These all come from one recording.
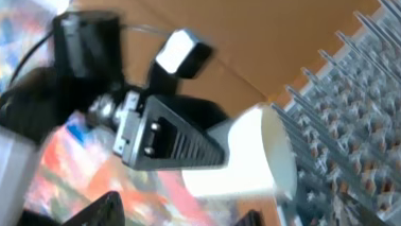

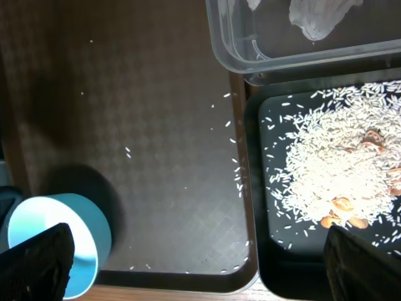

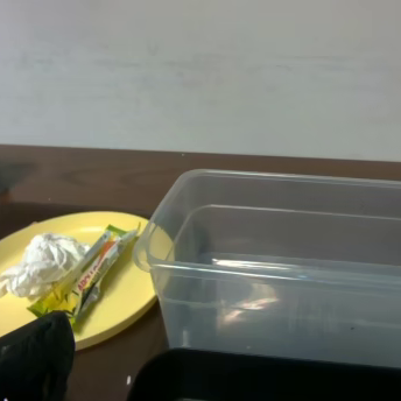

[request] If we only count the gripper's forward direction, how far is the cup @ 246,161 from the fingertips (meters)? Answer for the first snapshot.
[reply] 0.156
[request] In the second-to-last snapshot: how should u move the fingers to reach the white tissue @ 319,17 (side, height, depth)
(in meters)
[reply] right by 0.099 / up by 0.078 / forward by 0.169
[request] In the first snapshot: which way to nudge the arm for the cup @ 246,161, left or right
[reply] right
